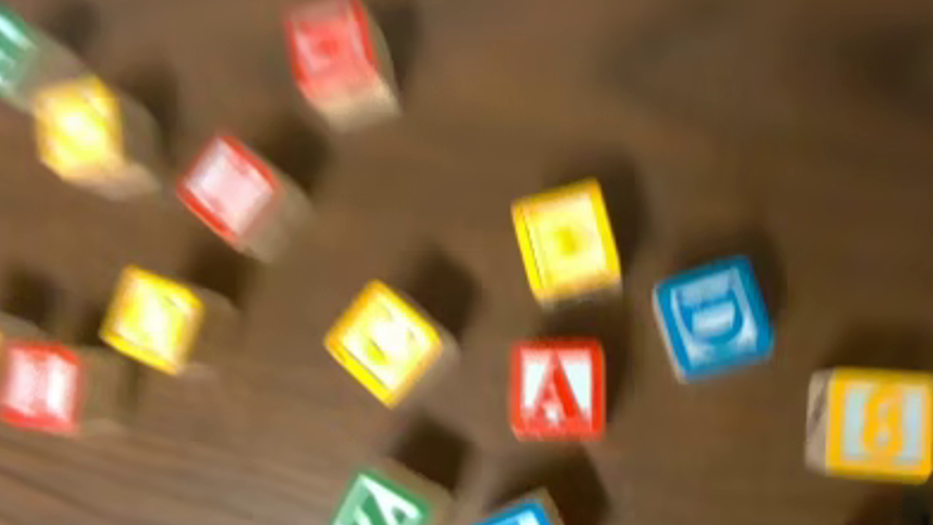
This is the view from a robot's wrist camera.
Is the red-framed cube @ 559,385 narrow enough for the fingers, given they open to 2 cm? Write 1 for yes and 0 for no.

0

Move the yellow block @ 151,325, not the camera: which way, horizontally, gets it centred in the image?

right

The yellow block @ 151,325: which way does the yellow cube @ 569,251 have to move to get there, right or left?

left

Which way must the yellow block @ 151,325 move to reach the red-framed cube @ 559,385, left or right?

right

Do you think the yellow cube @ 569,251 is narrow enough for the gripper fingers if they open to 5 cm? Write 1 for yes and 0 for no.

1

